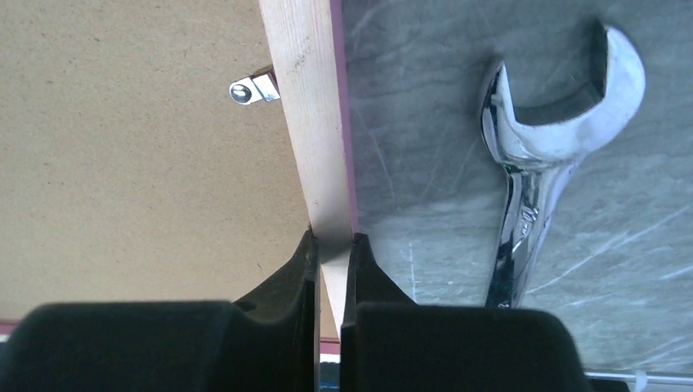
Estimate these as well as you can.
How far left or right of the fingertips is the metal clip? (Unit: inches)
left 0.9
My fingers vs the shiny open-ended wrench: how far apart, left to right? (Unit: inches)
right 2.5
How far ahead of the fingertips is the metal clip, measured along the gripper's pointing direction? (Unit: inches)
0.5
